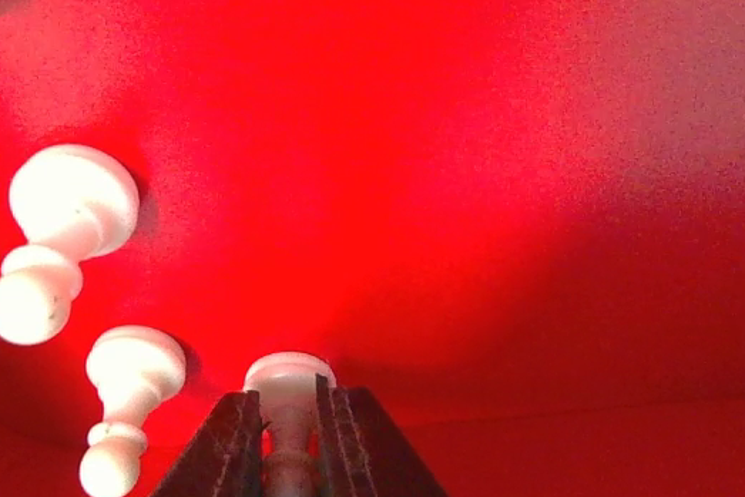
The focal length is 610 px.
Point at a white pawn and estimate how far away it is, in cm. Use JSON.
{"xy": [137, 359], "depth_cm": 9.4}
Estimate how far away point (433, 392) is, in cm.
10.7
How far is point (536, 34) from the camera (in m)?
0.065
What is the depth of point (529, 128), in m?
0.072
